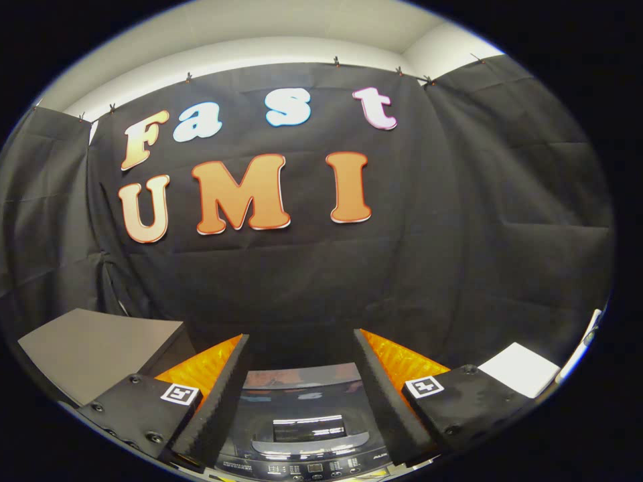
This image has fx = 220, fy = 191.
Guess how far the wall at (299, 281) is from the lens.
Answer:
848 millimeters
Guess how far the surface at (207, 245) is from the lens.
Answer:
792 millimeters
Guess how far the surface at (158, 353) is from the lens.
Answer:
230 millimeters
Guess how far the surface at (252, 146) is from the lens.
Answer:
775 millimeters
Guess how far the surface at (111, 235) is from the lens.
Answer:
739 millimeters
Guess how far the surface at (424, 201) is from the lens.
Answer:
873 millimeters
I want to know how far the surface at (469, 251) is from the camera.
Answer:
849 millimeters
How far is the surface at (197, 108) from me, looking through this camera?
Answer:
732 millimeters
